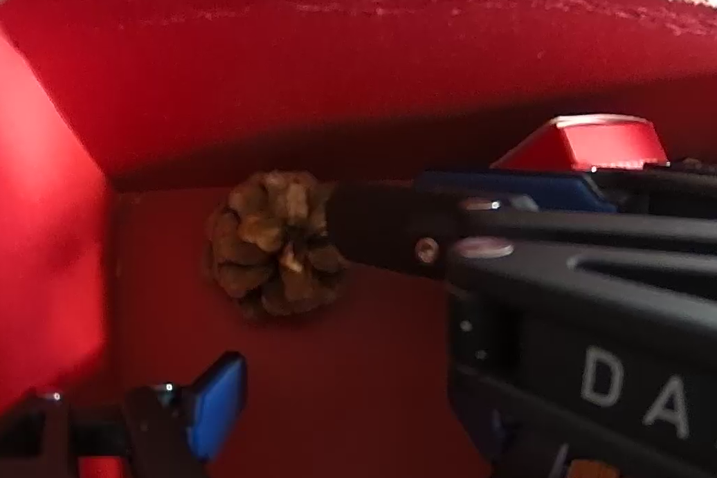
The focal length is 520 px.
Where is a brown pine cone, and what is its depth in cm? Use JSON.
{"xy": [277, 252], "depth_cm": 16.9}
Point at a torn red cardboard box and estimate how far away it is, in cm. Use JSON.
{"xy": [10, 207], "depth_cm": 10.5}
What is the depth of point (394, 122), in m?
0.164
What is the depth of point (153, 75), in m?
0.122
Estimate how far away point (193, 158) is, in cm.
17.2
